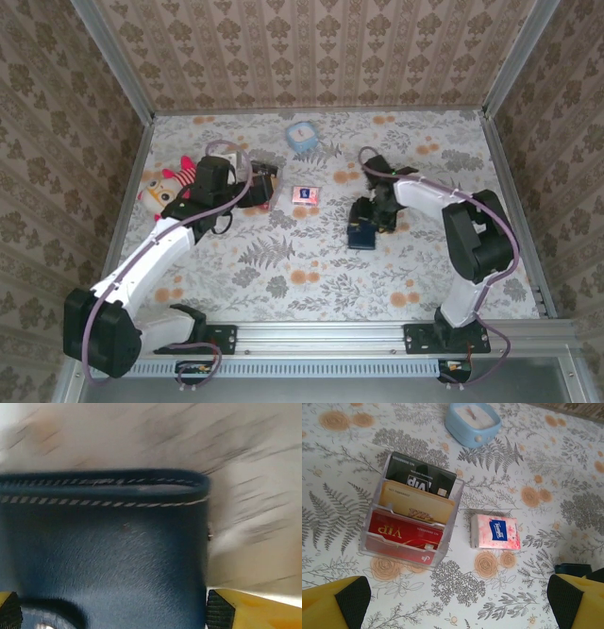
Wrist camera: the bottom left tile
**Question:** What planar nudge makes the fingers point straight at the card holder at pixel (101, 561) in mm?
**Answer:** left: 4 / up: 16

